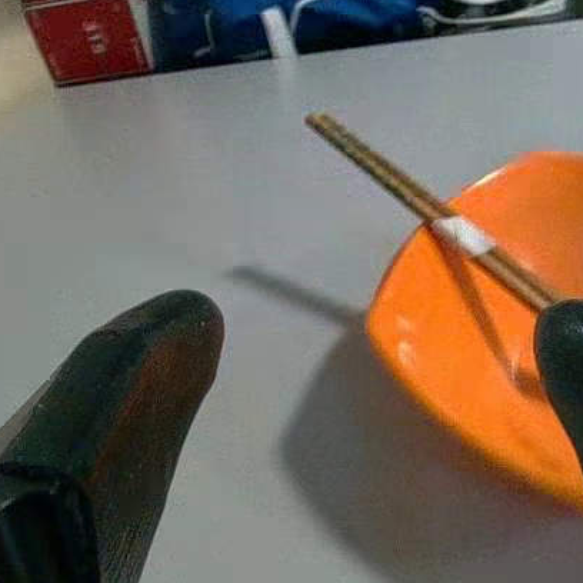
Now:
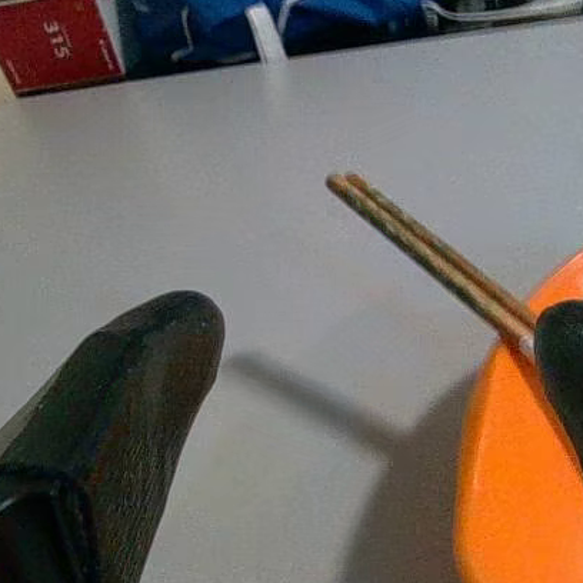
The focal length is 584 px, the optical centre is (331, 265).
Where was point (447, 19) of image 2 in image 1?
[444, 23]
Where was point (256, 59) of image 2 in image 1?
[269, 56]
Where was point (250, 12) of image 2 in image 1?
[265, 14]
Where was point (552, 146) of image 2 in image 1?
[513, 122]
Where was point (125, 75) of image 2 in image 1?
[152, 69]
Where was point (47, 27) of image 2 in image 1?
[86, 27]
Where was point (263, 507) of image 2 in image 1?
[249, 359]
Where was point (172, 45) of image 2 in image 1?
[195, 43]
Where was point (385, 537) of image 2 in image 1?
[337, 375]
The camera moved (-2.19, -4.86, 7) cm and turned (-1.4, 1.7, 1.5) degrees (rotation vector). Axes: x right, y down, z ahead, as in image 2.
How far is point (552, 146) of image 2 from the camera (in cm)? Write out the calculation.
Same point in image 1: (513, 122)
Lens distortion: small
With the camera's turn undone = (513, 122) rotated by (1.4, -1.7, -1.5) degrees = (491, 104)
Disparity in x = 491 - 552 = -61 px
Pixels from centre = 491 - 331 = 160 px
Depth = (focal length * move right - pixels from centre * move ahead) / disparity = (584 * (-2.19) - 160 * 7) / (-61) = (-1278.96 - 1120) / (-61) = -2398.96 / (-61) = 39.3 cm
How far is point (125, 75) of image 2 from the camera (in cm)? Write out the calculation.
Same point in image 1: (152, 69)
Lens distortion: small
With the camera's turn undone = (152, 69) rotated by (1.4, -1.7, -1.5) degrees = (126, 56)
Disparity in y = 56 - 75 = -19 px
Pixels from centre = 56 - 265 = -209 px
Depth = (focal length * move down - pixels from centre * move ahead) / disparity = (584 * (-4.86) - (-209) * 7) / (-19) = (-2838.24 - (-1463)) / (-19) = -1375.24 / (-19) = 72.4 cm
